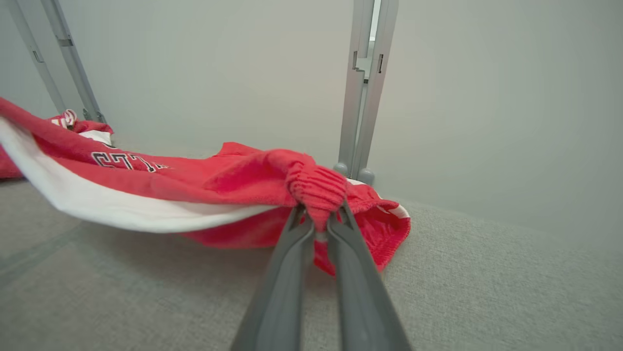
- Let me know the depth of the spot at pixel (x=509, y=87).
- About 41.8 centimeters
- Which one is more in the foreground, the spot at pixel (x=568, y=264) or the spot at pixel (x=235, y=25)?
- The spot at pixel (x=568, y=264)
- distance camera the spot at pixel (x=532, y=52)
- About 38.4 centimeters
